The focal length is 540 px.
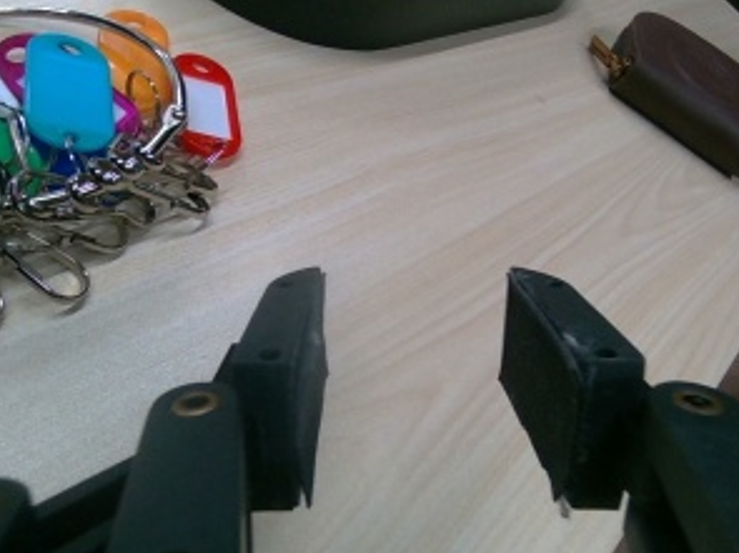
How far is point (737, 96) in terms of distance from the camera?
32.0 centimetres

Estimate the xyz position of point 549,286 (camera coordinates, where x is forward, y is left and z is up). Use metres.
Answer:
(0.094, -0.031, -0.002)

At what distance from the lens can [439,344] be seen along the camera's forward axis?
173mm

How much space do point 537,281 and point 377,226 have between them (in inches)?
3.81

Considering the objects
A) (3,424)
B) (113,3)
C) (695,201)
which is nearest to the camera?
(3,424)

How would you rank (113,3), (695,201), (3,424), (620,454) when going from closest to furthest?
(620,454) → (3,424) → (113,3) → (695,201)

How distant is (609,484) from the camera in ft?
0.253

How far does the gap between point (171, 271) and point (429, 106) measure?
0.139m

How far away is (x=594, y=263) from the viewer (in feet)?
0.744

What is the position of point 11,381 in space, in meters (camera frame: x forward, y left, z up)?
(0.118, 0.080, -0.023)

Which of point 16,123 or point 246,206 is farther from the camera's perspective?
point 246,206

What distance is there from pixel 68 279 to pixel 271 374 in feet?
0.294

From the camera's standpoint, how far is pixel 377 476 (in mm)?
142

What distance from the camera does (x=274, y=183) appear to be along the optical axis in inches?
7.00

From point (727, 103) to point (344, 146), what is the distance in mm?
242

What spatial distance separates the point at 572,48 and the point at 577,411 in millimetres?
307

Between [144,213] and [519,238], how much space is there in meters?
0.139

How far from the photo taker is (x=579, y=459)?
0.076m

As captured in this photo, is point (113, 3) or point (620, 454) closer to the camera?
point (620, 454)

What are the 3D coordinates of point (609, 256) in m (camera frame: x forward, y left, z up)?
(0.234, -0.103, 0.009)

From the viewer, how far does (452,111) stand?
0.239m

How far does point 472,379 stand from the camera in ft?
0.562
